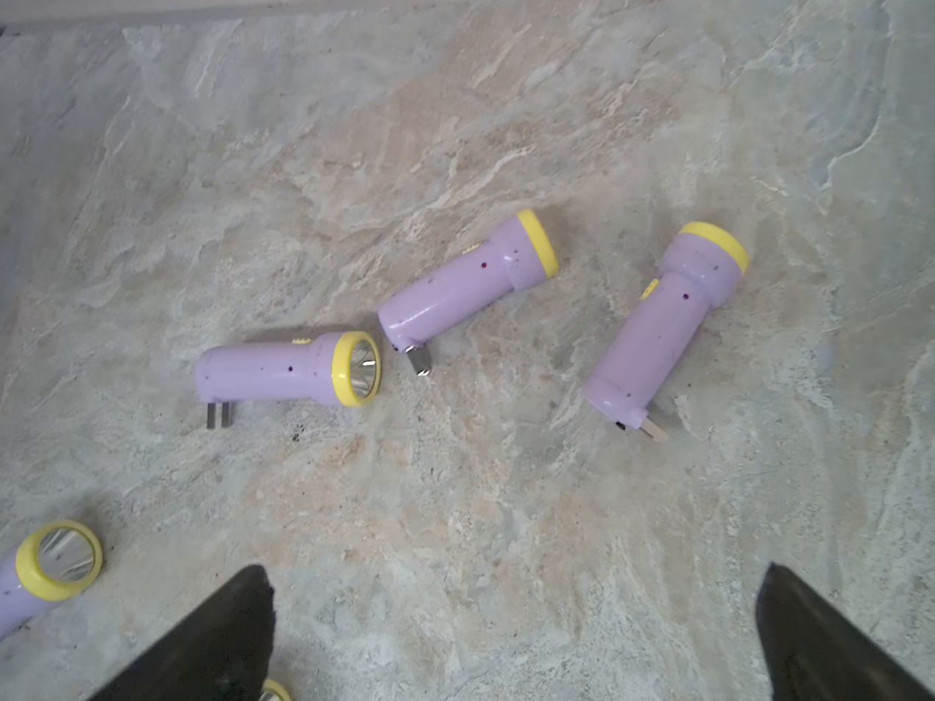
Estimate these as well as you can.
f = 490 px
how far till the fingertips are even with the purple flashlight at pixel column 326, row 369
196 mm
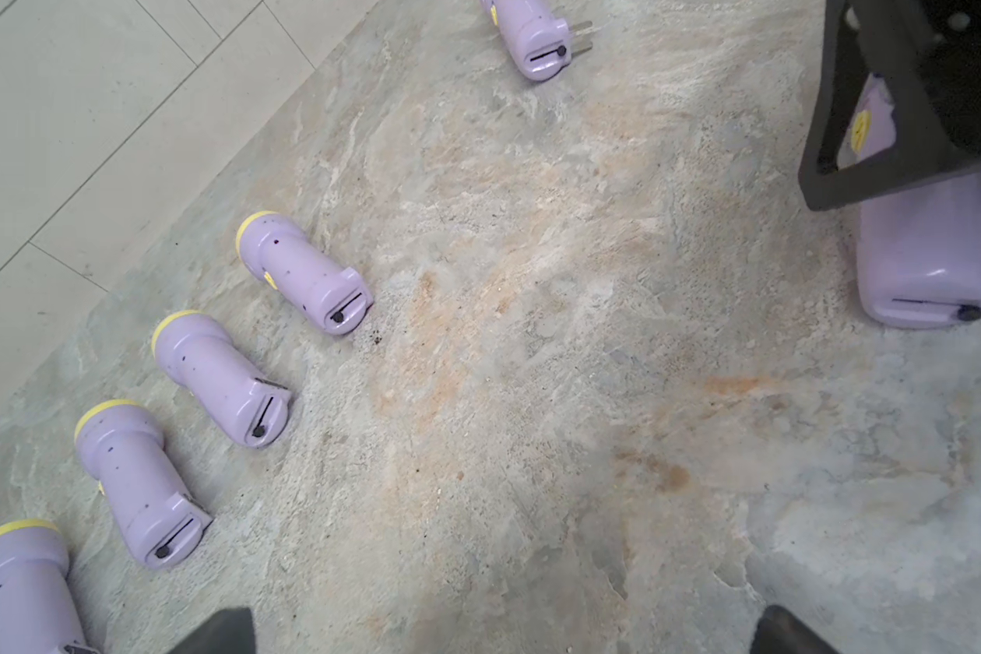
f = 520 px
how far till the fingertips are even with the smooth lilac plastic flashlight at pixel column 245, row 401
177 mm
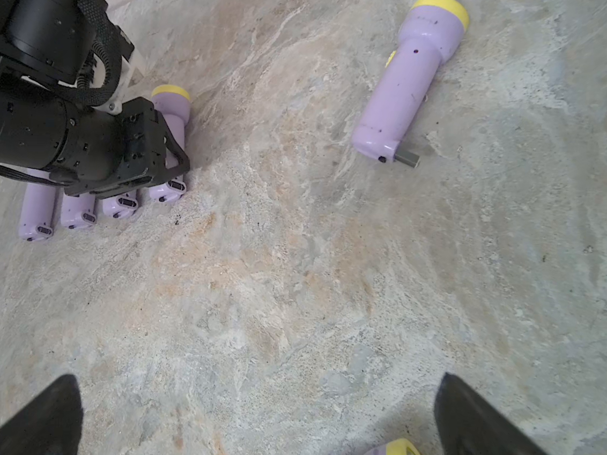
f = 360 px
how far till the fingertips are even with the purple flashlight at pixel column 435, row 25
239 mm
